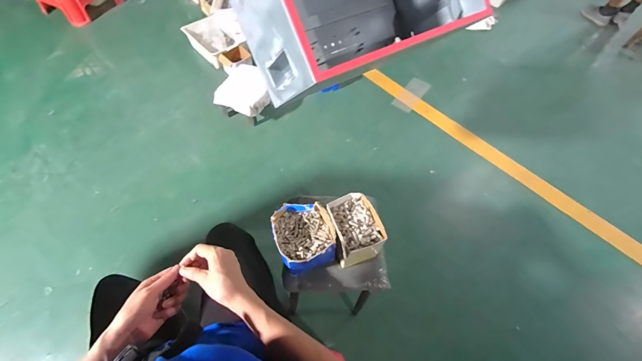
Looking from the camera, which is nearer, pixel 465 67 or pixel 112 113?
pixel 112 113

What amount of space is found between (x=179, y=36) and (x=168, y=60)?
0.672 feet

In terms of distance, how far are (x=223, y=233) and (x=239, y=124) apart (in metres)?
0.951

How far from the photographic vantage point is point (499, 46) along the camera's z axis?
6.561 feet

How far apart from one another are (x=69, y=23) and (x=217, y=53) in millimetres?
1073

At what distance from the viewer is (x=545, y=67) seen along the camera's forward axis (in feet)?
5.917

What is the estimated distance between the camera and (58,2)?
1975mm

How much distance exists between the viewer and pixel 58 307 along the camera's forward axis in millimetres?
1102

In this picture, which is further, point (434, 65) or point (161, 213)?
point (434, 65)

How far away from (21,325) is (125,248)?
0.384m

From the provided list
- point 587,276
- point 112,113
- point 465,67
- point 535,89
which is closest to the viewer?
point 587,276

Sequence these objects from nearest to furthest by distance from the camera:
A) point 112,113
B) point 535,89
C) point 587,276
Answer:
point 587,276, point 112,113, point 535,89

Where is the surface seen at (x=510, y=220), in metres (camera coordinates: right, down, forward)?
(0.843, 0.177, 1.328)

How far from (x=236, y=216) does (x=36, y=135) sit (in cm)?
112.4

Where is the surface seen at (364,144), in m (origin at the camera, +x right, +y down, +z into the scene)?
(0.224, -0.186, 1.549)

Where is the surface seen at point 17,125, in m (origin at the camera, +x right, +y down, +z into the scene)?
(-1.526, -0.277, 1.504)

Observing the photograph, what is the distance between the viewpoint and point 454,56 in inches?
79.66

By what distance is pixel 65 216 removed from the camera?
1287 mm

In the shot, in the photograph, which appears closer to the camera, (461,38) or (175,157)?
(175,157)

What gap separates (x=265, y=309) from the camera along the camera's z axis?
17.29 inches

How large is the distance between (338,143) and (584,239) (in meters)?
1.197

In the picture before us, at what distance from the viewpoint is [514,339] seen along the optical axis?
3.509 feet

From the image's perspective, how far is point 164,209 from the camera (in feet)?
4.345
